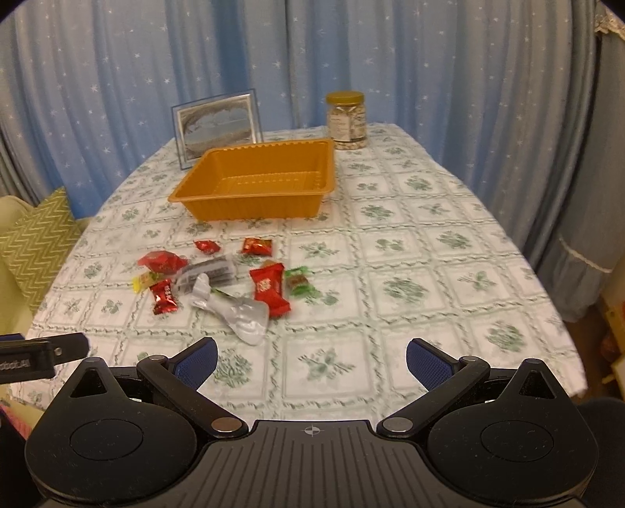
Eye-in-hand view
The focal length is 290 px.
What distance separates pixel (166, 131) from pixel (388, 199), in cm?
82.5 centimeters
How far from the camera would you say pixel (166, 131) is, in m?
0.855 meters
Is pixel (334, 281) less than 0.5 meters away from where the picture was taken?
Yep
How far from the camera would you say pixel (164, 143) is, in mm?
885 millimeters
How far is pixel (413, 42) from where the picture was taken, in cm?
71.4 centimeters
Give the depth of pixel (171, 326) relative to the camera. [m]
0.321 meters
